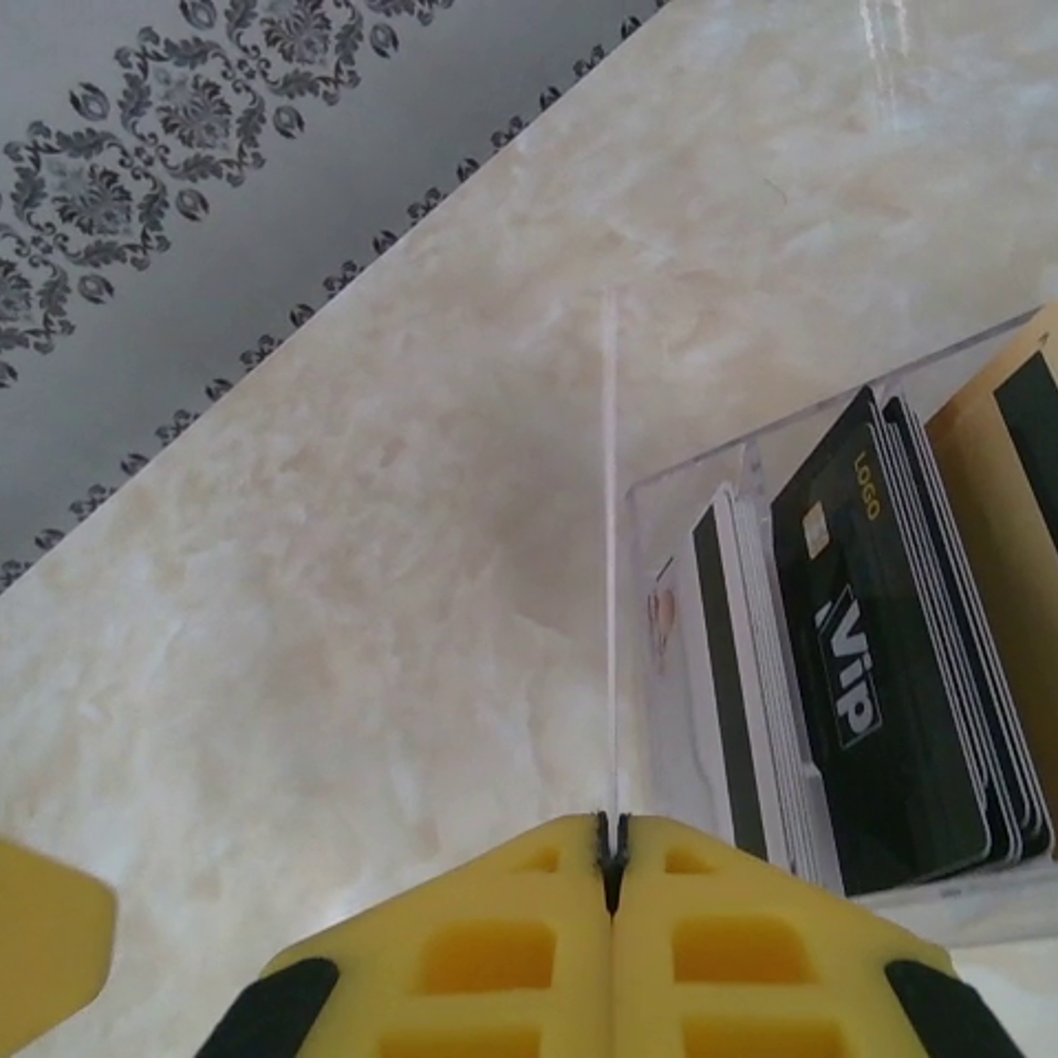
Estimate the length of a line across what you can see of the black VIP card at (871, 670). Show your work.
Actual size ~ 9.1 cm
Endpoints: (817, 444), (921, 880)
Apparent size = sqrt((921 - 817)**2 + (880 - 444)**2) = 448 px
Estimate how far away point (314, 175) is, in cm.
42.0
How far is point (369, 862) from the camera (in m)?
0.243
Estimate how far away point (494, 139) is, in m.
0.462
